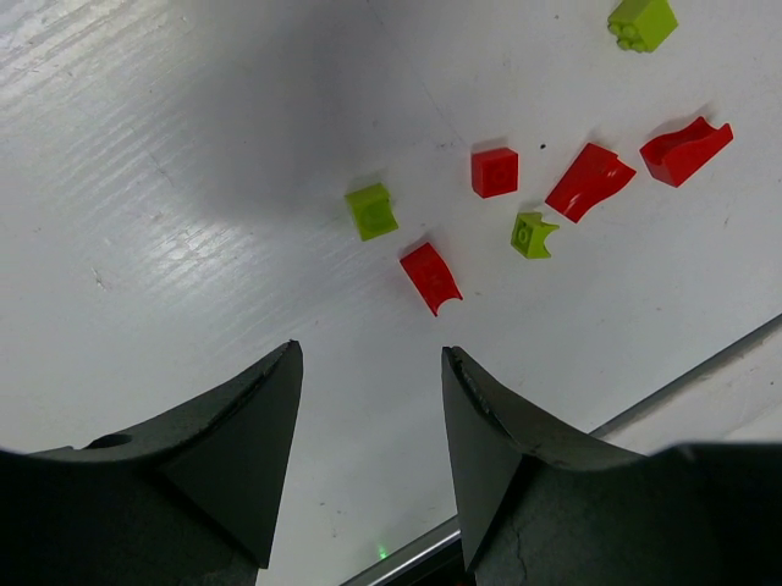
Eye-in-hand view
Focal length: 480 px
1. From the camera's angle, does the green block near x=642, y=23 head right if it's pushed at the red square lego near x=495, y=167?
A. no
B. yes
A.
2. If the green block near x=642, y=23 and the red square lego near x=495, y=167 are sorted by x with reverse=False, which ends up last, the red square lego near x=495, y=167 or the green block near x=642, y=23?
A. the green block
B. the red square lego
A.
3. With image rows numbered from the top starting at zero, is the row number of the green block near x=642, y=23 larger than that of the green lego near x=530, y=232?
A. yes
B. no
B.
